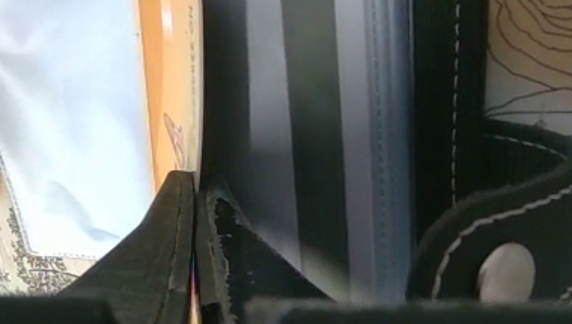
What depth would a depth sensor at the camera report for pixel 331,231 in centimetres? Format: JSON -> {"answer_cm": 12.8}
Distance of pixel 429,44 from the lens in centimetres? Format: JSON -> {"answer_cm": 11.0}
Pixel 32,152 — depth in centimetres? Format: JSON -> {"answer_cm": 18.0}
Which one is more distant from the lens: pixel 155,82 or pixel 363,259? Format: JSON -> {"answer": "pixel 155,82"}
